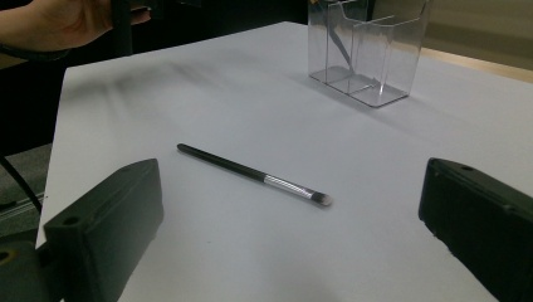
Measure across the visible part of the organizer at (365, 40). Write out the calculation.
Actual size ≈ 13.1 cm
Edges: (308, 53), (419, 53)
Apparent size = 419 − 308 = 111 px
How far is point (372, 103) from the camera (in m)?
0.295
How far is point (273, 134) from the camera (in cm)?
27.3
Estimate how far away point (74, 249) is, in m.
0.055
